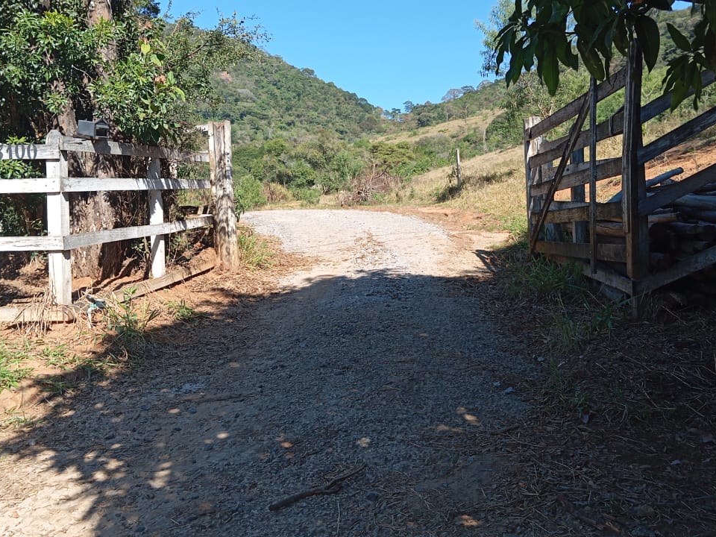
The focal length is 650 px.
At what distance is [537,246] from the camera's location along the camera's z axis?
8.04 meters

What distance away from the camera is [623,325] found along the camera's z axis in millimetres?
5288

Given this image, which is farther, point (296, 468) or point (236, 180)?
point (236, 180)

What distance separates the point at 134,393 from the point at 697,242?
4552 millimetres

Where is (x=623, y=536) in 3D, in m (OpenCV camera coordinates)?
(1.17, 1.18, 2.84)

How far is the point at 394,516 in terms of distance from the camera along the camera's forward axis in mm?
3127

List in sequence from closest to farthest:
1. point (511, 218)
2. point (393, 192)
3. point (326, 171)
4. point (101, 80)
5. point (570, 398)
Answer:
point (570, 398) < point (101, 80) < point (511, 218) < point (393, 192) < point (326, 171)

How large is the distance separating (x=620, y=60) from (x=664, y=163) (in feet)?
50.2

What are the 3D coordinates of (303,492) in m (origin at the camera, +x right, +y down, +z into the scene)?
(-0.29, 1.17, 3.38)

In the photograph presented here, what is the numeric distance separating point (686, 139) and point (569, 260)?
2.25 metres

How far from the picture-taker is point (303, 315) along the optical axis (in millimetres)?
7156

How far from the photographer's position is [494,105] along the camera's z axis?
243ft

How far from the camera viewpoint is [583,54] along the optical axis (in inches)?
91.0

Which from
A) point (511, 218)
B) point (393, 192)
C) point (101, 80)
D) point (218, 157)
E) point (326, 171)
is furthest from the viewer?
point (326, 171)

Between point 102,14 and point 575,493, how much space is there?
8339 millimetres

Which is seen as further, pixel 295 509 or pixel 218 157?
pixel 218 157

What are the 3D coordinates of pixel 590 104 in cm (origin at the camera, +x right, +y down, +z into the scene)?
(216, -153, 601)

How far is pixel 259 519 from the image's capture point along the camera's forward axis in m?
3.18

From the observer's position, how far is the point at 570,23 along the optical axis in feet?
75.6

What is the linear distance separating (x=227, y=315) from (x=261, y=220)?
30.2 feet

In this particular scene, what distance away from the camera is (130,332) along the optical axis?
6178 mm

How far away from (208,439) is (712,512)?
2849 mm

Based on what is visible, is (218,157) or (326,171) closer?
(218,157)
